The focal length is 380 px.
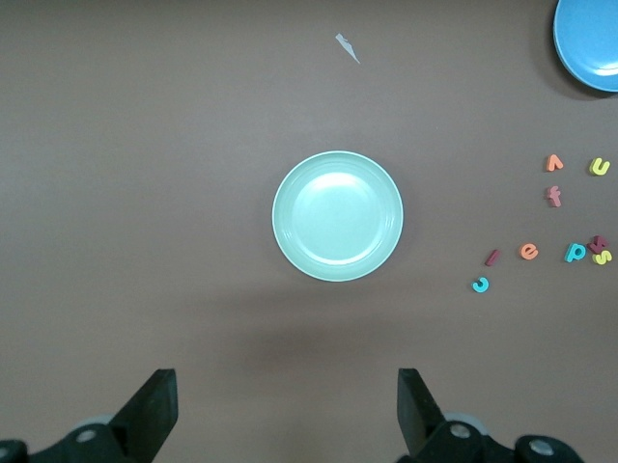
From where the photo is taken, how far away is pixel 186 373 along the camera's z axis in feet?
2.015

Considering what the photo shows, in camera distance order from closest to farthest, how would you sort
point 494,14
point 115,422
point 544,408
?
point 115,422 → point 494,14 → point 544,408

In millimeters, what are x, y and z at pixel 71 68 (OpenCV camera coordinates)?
(-367, -256, 567)

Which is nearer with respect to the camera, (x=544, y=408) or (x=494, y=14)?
(x=494, y=14)

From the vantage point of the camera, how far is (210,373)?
61.4cm

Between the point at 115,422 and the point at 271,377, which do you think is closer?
the point at 115,422

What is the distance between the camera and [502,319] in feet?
1.993

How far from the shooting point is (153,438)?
12.9 cm

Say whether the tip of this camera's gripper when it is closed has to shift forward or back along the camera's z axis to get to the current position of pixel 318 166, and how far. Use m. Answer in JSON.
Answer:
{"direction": "forward", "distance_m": 0.406}

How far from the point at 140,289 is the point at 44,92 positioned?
0.338m

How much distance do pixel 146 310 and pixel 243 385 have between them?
20.1cm

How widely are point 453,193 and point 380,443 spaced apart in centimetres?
43.2

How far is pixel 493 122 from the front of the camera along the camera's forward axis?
0.577m

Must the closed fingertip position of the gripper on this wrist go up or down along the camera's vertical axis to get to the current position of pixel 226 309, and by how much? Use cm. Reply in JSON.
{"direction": "down", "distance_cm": 5.6}

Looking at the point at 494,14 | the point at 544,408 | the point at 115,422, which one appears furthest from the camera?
the point at 544,408

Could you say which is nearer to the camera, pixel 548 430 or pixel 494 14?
pixel 494 14

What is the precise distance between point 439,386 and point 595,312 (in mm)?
281

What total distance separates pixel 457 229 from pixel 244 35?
1.459ft

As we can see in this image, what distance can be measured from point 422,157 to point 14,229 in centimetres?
65.6

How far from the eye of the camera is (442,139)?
58.0cm

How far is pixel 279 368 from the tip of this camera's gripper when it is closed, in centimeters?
47.8

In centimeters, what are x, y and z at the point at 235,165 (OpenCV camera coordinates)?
(-12.0, -10.9, 58.2)

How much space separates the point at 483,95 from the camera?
0.573 m

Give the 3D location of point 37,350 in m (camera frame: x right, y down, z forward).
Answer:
(-0.452, 0.189, 0.610)

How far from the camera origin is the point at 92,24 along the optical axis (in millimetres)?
561

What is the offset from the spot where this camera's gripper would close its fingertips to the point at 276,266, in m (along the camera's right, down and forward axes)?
(-0.046, -0.013, 0.433)

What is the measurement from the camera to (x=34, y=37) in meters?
0.563
